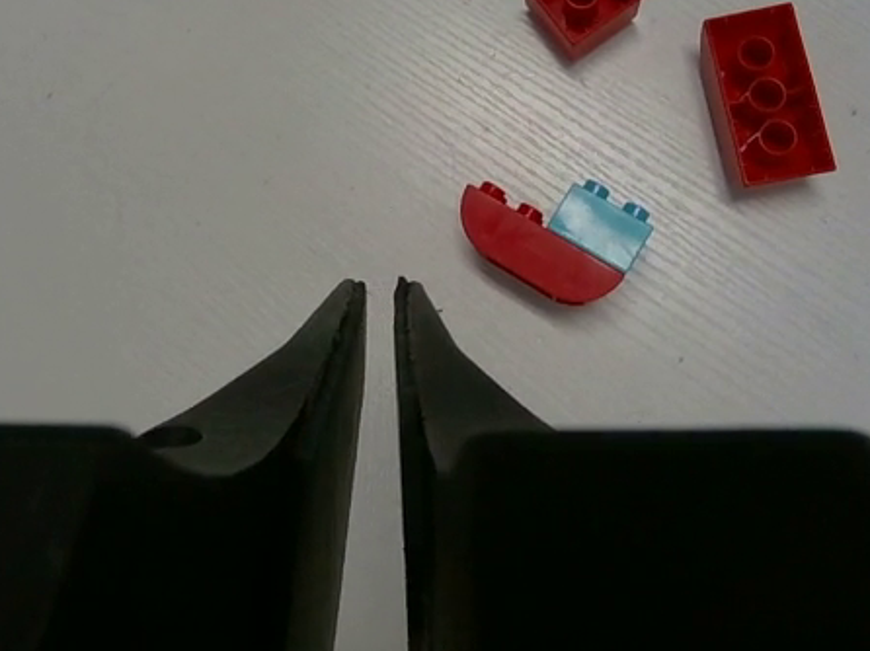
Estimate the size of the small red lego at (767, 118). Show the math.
Real size ≈ 6.3 cm
Opposite edges: (740, 13), (784, 179)
Apparent size = sqrt((784 - 740)^2 + (179 - 13)^2) = 172 px
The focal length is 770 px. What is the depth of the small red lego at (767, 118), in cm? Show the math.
Distance from the camera = focal length * real size / apparent size = 770 * 6.3 / 172 = 28.2 cm
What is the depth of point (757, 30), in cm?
27.8
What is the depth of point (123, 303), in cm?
32.4
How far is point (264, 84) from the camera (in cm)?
32.8
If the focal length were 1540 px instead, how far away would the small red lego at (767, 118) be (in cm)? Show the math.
Distance from the camera = focal length * real size / apparent size = 1540 * 6.3 / 172 = 56.4 cm
